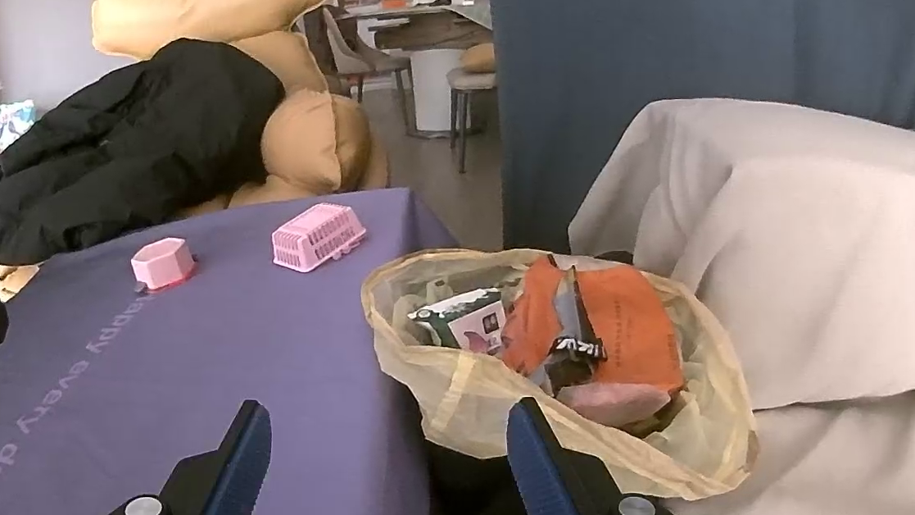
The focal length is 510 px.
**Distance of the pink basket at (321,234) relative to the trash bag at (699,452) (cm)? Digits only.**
35.8

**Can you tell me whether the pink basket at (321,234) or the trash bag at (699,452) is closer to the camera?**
trash bag

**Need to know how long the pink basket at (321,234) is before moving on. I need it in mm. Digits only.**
88

